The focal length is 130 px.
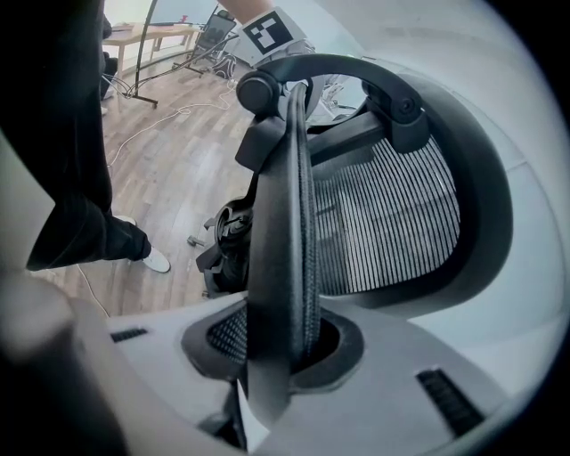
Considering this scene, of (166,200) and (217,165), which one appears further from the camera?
(217,165)

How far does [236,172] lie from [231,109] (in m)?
1.108

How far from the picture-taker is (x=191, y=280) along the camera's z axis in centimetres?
79.4

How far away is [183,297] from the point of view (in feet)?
2.379

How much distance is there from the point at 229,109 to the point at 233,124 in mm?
340

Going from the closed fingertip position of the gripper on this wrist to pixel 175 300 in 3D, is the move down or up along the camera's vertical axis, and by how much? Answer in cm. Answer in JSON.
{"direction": "down", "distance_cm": 43.9}

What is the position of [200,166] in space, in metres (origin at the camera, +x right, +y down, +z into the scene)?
(-0.720, -0.535, 1.041)

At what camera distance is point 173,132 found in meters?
0.913

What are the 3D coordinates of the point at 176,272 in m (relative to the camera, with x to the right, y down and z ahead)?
(-0.707, 0.310, 0.749)

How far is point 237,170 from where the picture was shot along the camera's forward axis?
128.0 cm

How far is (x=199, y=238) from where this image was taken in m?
0.913

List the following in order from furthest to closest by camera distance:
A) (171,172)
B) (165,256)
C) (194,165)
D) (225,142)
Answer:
(225,142)
(194,165)
(171,172)
(165,256)

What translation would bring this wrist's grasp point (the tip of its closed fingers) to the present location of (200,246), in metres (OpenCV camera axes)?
(-0.590, 0.095, 0.800)

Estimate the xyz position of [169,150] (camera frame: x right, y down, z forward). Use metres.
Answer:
(-0.979, -0.673, 0.878)

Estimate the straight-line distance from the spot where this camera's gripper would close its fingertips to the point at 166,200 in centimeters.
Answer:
112.7

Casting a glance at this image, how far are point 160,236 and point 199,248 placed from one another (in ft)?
0.964

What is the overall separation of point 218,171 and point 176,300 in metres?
1.116

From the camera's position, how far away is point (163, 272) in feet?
2.266

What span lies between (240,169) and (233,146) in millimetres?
325

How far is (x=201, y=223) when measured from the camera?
37.46 inches

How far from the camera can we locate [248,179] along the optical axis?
1.337 meters

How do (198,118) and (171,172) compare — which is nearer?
(171,172)

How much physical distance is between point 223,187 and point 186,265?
727 mm

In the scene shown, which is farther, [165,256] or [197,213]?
[197,213]

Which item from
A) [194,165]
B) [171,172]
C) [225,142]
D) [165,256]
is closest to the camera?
[165,256]

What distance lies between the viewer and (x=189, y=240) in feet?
2.806
